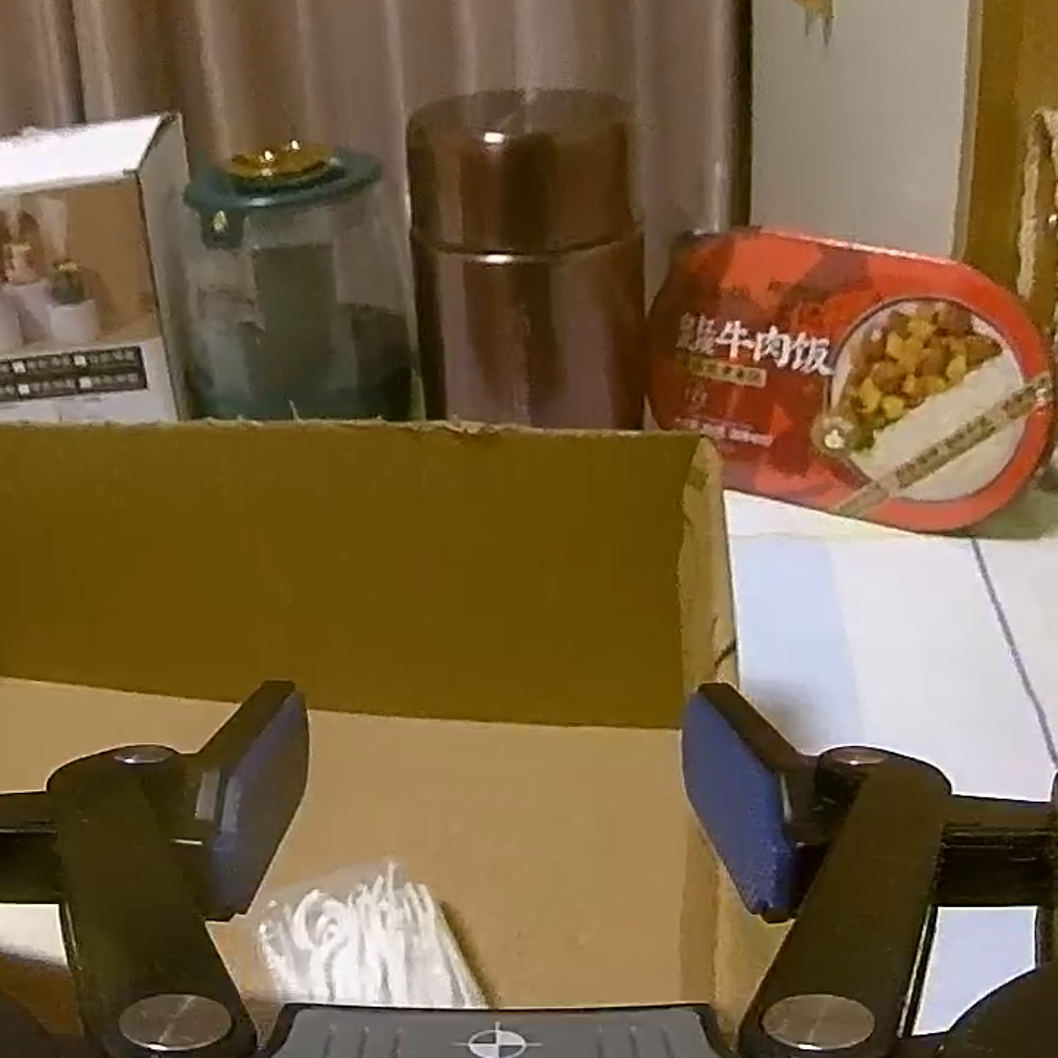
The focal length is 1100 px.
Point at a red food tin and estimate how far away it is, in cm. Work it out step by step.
Position in the image: (877, 386)
Endpoints: (829, 509), (871, 249)
Size in the image = sqrt((871 - 829)^2 + (509 - 249)^2) = 263 px
Actual size ≈ 12.8 cm
Distance from the camera = focal length * actual size / size in the image = 1100 * 12.8 / 263 = 53.5 cm
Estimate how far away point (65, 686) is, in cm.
43.8
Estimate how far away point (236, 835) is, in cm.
9.8
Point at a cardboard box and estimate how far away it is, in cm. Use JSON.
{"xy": [46, 239], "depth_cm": 49.7}
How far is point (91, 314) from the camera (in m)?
0.52
